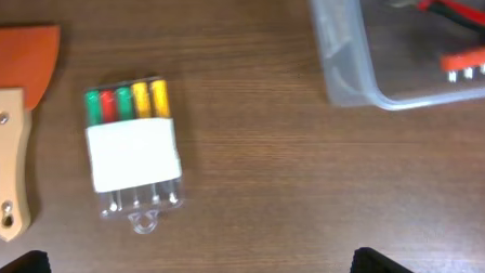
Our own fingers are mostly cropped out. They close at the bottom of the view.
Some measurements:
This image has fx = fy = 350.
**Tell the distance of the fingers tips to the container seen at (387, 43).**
It measures 29.4 centimetres.

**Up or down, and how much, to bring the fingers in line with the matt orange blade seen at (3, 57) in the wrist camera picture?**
Should be 0.7 centimetres up.

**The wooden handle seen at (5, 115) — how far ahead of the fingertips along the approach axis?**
Around 20.8 centimetres forward.

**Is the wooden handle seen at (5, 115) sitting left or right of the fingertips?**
left

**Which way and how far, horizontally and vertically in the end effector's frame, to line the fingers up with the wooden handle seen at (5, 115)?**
Aligning the claw with the wooden handle seen at (5, 115) in the gripper's own frame takes 16.8 centimetres to the left and 3.7 centimetres down.

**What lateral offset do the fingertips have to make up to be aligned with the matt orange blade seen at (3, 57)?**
17.1 centimetres to the left to line up with the matt orange blade seen at (3, 57).

